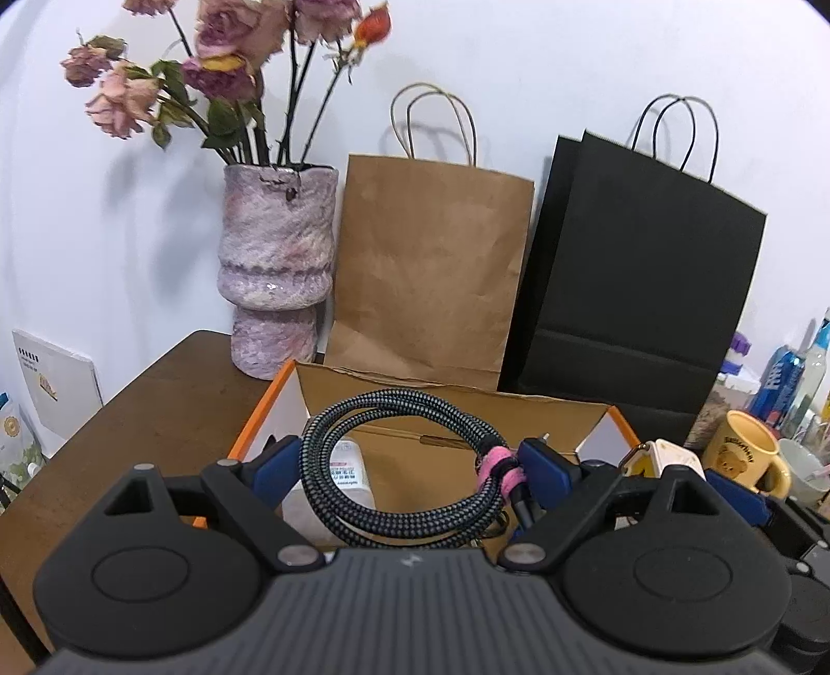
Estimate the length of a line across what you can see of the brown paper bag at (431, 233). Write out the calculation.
Actual size: about 20.4 cm
Edges: (341, 220), (523, 248)
Apparent size = sqrt((523 - 341)^2 + (248 - 220)^2) = 184 px
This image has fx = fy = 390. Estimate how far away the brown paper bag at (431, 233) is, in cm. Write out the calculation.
Depth = focal length * actual size / apparent size = 390 * 20.4 / 184 = 43.2 cm
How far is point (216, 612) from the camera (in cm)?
4.1
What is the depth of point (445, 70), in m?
0.36
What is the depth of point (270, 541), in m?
0.06
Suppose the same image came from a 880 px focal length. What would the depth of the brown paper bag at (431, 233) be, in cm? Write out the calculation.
Depth = focal length * actual size / apparent size = 880 * 20.4 / 184 = 97.6 cm
